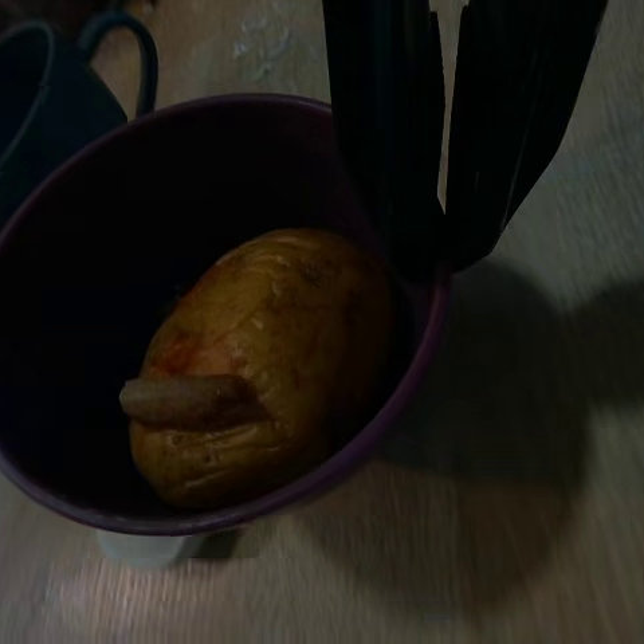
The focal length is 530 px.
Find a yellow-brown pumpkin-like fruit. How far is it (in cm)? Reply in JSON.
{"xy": [258, 377], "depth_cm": 10.2}
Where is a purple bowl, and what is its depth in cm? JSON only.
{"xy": [36, 444], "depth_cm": 10.3}
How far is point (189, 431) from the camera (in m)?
0.102
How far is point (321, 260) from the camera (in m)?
0.116
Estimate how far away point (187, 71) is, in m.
0.262
